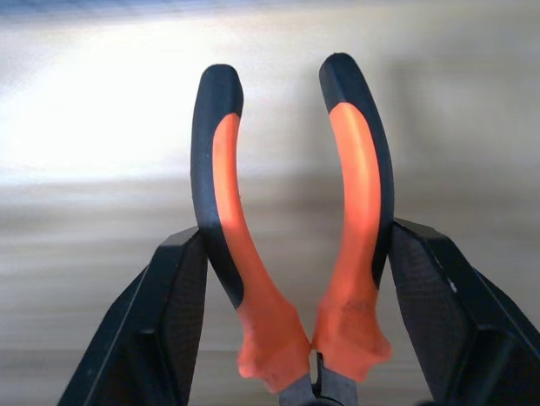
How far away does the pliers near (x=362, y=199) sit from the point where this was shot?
The depth is 0.091 m.
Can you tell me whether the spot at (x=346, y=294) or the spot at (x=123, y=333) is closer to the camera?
The spot at (x=123, y=333), it seems.
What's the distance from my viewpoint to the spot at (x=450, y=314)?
Close to 0.067 m.
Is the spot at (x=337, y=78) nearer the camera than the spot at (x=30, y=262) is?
Yes
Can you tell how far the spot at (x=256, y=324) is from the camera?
The camera is 0.090 m from the spot at (x=256, y=324).
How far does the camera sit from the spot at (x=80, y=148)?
It's about 0.171 m away.
